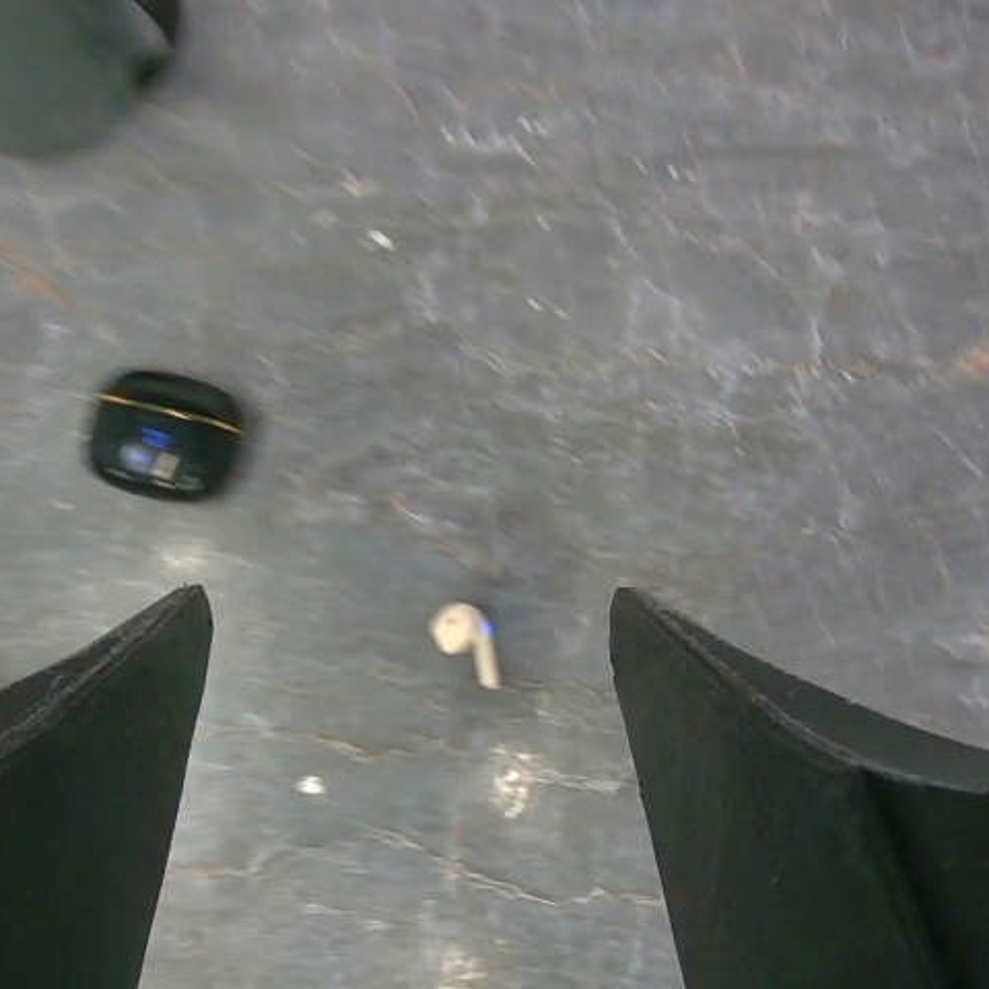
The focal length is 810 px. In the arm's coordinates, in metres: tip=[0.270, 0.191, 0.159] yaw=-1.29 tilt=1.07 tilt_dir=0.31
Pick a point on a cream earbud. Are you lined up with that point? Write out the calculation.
Cream earbud: pixel (460, 629)
Spot straight below the gripper: (429, 634)
Error right in the picture ≈ 0.011 m
Error up in the picture ≈ 0.001 m
Picture right, in the arm's axes = (cos(yaw), sin(yaw)) = (cos(-1.29), sin(-1.29)) = (0.277, -0.961)
Picture up, in the arm's axes = (-sin(yaw), cos(yaw)) = (0.961, 0.277)
Move = error right × picture right + error up × picture up = 0.011 × (0.277, -0.961) + 0.001 × (0.961, 0.277) = (0.004, -0.010) m
New position = tip + move = (0.270, 0.191) + (0.004, -0.010) = (0.274, 0.181) m
Distance to move = √(0.004² + (-0.010)²) = 0.011 m
Lined up (within 0.02 m)? 0.011 < 0.02, so yes
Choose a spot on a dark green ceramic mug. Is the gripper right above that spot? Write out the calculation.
Dark green ceramic mug: pixel (36, 77)
Spot straight below the gripper: (429, 634)
Error right in the picture ≈ -0.132 m
Error up in the picture ≈ 0.186 m
Picture right, in the arm's axes = (cos(yaw), sin(yaw)) = (cos(-1.29), sin(-1.29)) = (0.277, -0.961)
Picture up, in the arm's axes = (-sin(yaw), cos(yaw)) = (0.961, 0.277)
Move = error right × picture right + error up × picture up = -0.132 × (0.277, -0.961) + 0.186 × (0.961, 0.277) = (0.142, 0.178) m
New position = tip + move = (0.270, 0.191) + (0.142, 0.178) = (0.412, 0.369) m
Distance to move = √(0.142² + 0.178²) = 0.228 m
Lined up (within 0.02 m)? 0.228 ≥ 0.02, so no
